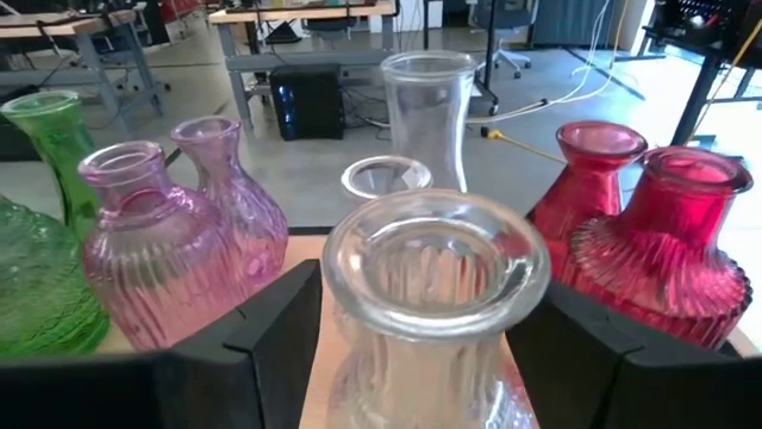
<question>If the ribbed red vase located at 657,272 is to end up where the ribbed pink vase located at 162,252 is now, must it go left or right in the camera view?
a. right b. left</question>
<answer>b.</answer>
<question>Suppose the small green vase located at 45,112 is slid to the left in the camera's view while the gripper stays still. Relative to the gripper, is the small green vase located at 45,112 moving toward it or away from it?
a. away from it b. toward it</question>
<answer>a.</answer>
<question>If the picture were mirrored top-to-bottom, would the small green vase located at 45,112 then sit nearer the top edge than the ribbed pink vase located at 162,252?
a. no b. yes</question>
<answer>a.</answer>
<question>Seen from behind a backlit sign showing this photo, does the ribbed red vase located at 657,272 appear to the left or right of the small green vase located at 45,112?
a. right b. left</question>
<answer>b.</answer>
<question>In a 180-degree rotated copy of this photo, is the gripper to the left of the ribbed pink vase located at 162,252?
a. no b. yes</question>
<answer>b.</answer>
